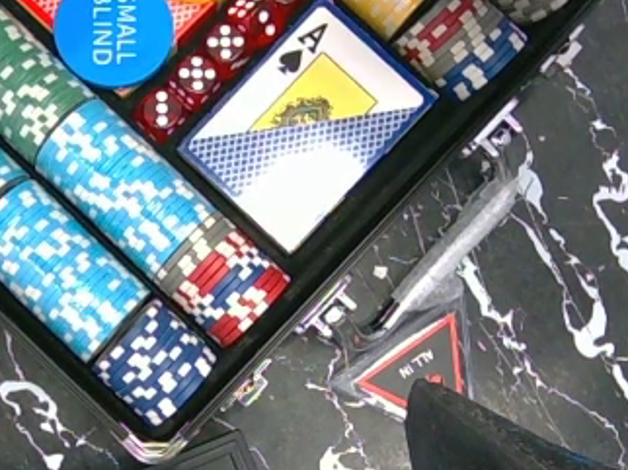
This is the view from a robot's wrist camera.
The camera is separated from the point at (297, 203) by 0.322 meters.
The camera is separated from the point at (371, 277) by 0.355 meters.
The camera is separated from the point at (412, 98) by 0.335 meters.
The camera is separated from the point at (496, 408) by 0.357 meters.
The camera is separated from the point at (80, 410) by 0.323 meters.
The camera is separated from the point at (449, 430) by 0.128 meters.
